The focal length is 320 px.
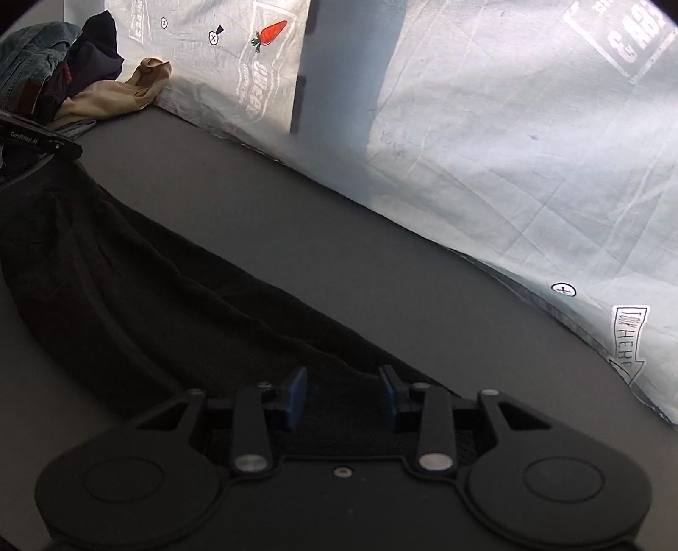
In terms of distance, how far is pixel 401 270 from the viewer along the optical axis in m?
0.30

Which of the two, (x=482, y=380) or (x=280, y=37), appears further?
(x=280, y=37)

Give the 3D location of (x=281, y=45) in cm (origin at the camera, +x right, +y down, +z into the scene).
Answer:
(-8.2, -31.4, 30.0)

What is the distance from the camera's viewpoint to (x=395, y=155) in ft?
1.03

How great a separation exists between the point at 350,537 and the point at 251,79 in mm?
496

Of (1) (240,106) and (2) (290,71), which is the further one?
(1) (240,106)

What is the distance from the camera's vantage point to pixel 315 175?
365 millimetres

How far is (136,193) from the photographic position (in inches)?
12.02

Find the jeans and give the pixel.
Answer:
(26, 55)

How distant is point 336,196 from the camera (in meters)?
0.36

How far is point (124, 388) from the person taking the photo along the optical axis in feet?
0.49

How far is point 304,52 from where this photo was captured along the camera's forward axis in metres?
0.29

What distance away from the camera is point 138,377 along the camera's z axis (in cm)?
15.4

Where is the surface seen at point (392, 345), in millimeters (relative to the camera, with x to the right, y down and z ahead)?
(36, 40, 245)

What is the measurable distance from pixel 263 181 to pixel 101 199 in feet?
0.66

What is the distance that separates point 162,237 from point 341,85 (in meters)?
0.25

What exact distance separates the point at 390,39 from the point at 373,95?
0.223ft

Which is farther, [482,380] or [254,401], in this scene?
[482,380]
